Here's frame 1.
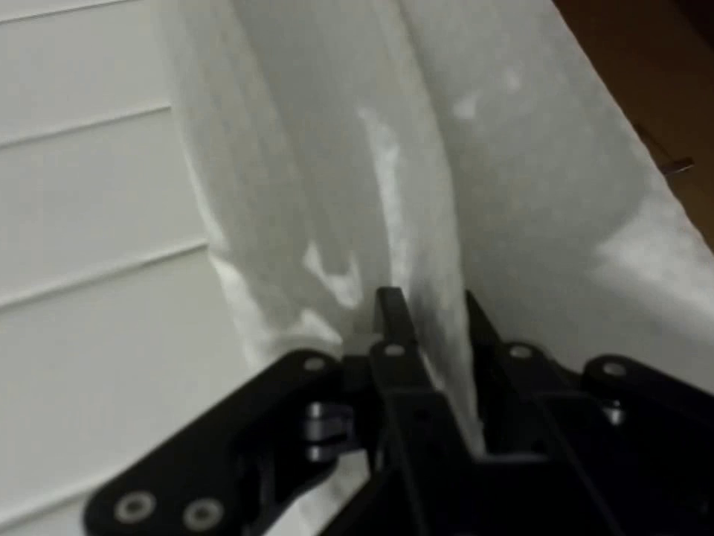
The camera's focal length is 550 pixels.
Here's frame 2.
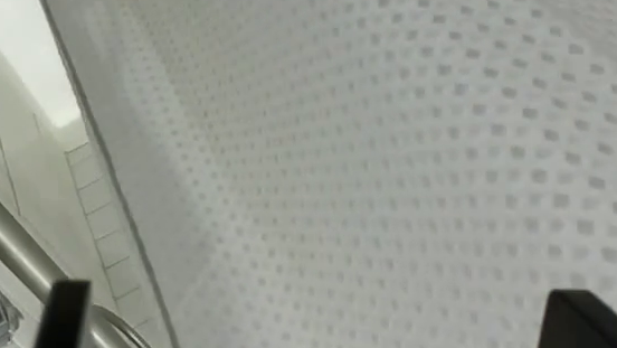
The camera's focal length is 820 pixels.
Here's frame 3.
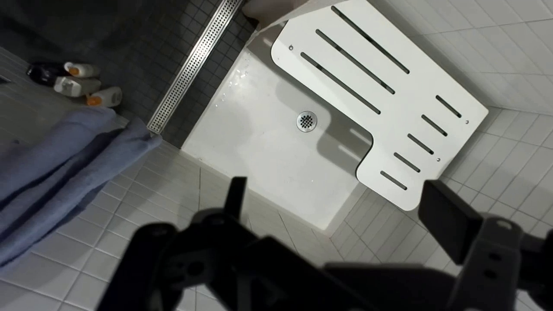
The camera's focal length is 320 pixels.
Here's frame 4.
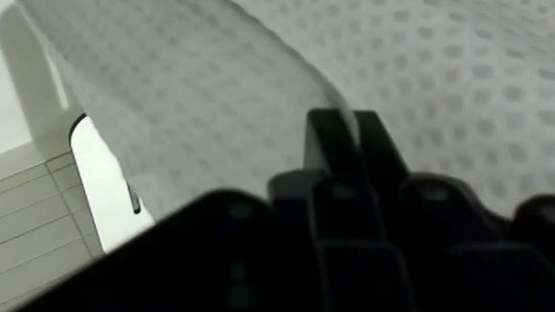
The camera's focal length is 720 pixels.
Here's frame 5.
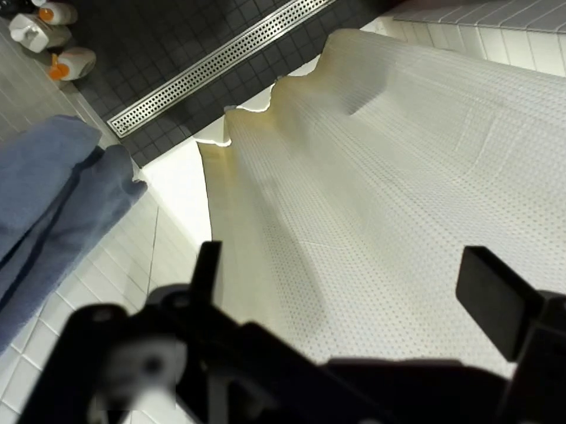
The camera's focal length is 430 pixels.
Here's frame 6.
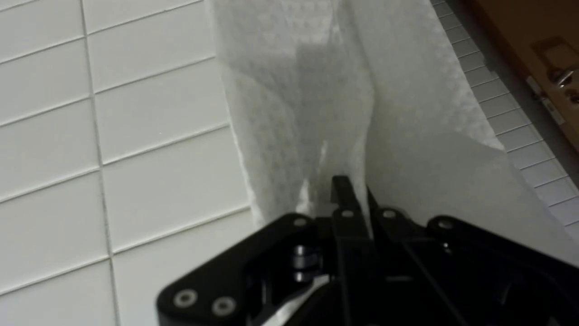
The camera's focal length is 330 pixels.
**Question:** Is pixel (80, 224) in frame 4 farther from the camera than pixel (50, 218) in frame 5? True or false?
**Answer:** True.

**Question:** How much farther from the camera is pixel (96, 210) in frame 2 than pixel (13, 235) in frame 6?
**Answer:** 1294 mm.

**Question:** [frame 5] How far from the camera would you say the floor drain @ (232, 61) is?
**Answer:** 1399 mm.

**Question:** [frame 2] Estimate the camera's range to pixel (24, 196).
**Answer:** 1182 mm.

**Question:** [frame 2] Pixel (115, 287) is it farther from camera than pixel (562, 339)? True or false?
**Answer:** True.

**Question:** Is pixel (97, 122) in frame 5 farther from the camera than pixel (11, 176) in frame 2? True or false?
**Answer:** True.

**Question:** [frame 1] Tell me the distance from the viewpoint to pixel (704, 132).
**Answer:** 1379 mm.

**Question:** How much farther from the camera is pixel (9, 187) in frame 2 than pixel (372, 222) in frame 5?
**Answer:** 488 mm.

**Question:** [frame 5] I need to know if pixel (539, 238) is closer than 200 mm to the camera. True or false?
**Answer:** False.

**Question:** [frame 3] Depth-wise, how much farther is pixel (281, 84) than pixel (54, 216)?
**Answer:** 1130 mm.

